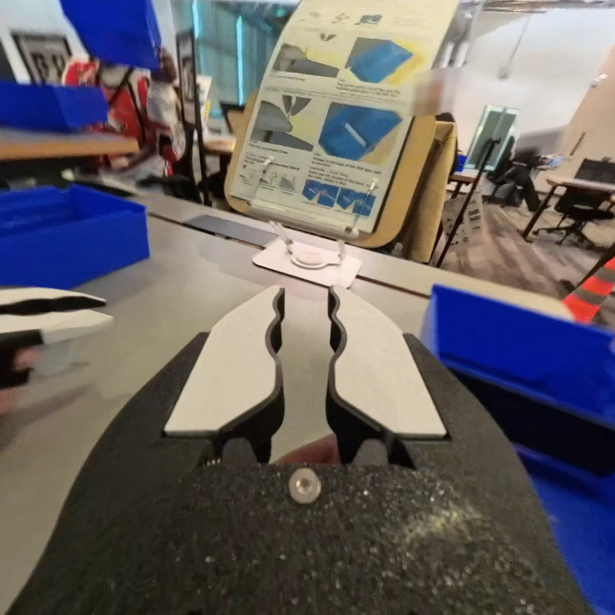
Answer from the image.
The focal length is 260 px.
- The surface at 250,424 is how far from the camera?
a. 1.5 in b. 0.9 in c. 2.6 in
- c
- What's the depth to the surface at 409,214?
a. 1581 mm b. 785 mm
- a
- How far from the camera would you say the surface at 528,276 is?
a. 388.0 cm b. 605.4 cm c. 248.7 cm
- c
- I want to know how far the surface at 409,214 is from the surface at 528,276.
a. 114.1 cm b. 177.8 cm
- b
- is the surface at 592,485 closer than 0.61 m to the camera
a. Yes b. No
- a
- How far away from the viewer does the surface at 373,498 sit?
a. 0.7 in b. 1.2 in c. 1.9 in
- c
